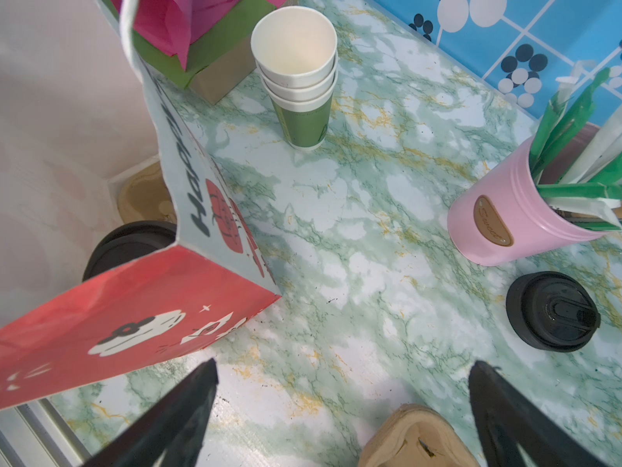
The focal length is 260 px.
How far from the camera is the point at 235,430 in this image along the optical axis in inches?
11.86

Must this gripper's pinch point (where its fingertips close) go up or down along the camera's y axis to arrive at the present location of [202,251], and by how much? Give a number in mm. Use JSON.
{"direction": "up", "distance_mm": 42}

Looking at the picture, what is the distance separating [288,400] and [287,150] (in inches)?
12.16

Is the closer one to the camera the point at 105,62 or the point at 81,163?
the point at 105,62

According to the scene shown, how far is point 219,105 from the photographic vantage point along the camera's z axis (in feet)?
1.37

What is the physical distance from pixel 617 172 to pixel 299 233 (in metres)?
0.30

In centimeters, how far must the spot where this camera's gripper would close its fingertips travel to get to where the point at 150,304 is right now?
8.6

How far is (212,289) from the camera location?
0.475 ft

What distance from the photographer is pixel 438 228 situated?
1.175 feet

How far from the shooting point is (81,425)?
1.006ft

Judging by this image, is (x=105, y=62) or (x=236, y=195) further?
(x=236, y=195)

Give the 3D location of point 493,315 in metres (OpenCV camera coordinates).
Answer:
(0.242, 0.101, 0.325)

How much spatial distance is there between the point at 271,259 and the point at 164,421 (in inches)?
10.68

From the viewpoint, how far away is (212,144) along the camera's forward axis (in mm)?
400

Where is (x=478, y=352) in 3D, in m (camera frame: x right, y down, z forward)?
(0.213, 0.140, 0.314)

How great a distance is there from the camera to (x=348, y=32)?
1.500ft

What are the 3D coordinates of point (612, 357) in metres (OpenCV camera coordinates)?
(0.396, 0.153, 0.307)

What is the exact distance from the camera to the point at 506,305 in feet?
1.06

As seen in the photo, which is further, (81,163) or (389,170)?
(389,170)

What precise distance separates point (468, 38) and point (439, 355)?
49.1 cm

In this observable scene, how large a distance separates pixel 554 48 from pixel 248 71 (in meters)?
0.47

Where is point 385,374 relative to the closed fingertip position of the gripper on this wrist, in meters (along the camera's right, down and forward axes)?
(0.081, 0.110, 0.216)

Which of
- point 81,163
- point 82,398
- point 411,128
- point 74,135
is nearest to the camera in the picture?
point 74,135

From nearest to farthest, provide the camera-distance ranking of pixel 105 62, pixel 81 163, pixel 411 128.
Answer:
pixel 105 62
pixel 81 163
pixel 411 128

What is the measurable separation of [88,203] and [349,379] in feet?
1.07

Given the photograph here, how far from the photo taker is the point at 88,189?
283mm

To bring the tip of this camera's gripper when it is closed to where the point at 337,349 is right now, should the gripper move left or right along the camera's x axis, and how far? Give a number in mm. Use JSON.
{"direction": "right", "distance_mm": 25}
